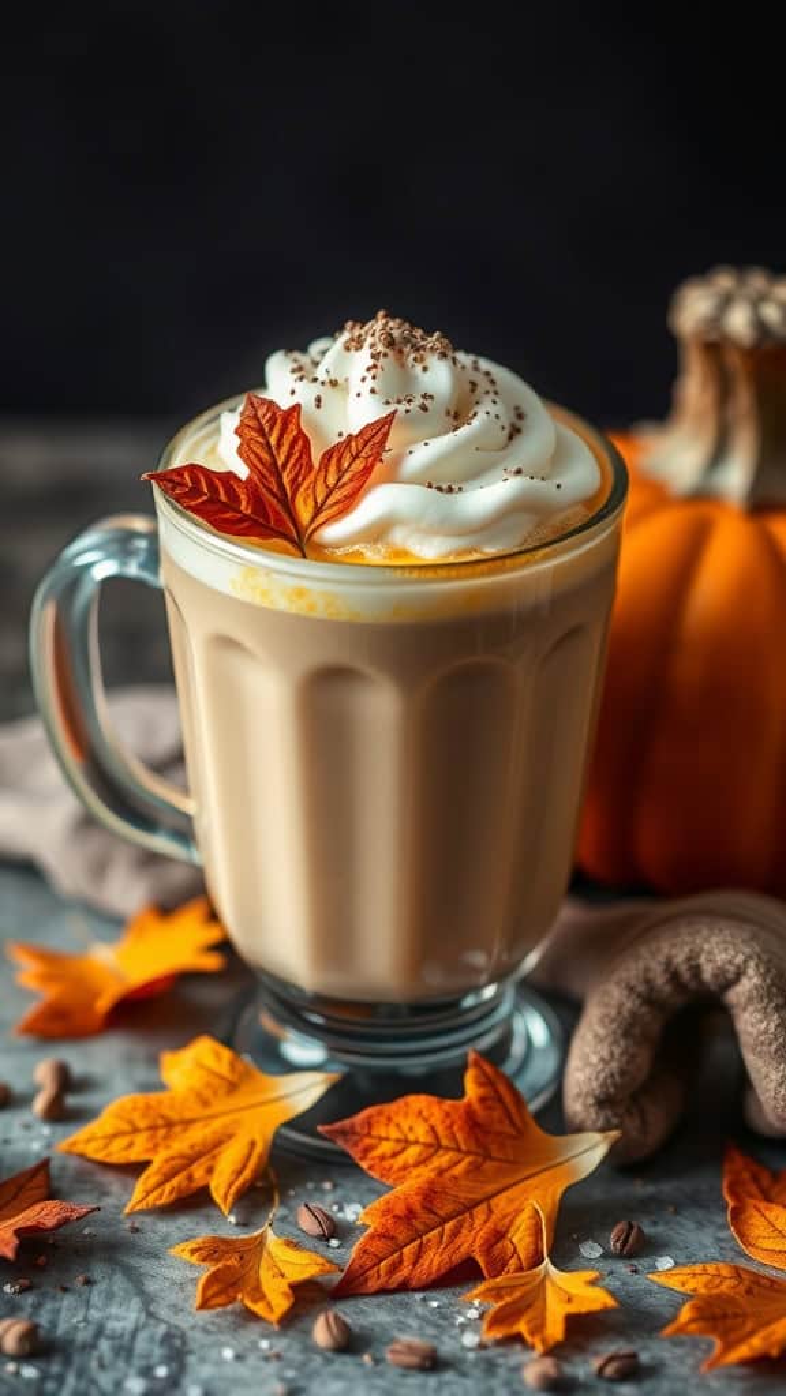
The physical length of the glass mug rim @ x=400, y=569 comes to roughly 7.7 centimetres.
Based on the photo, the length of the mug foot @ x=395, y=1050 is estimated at 6.6 centimetres.
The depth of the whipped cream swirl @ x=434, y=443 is 48.0 centimetres.
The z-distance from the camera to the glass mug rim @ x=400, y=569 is 46.9 centimetres.
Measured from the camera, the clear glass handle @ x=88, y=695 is 54.9 centimetres away.
